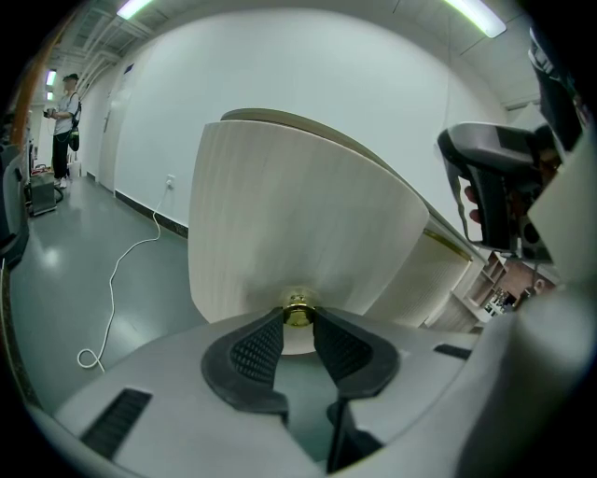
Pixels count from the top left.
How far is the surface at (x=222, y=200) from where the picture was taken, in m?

Depth: 0.106 m.

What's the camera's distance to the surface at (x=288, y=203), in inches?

Close to 4.0 in.

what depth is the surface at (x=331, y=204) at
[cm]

Around 10.2 cm.

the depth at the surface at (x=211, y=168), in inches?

The surface at (x=211, y=168) sits about 4.1 in away.

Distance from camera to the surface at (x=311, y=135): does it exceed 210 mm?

nope

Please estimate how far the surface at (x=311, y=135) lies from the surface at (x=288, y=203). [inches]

approx 2.0 in

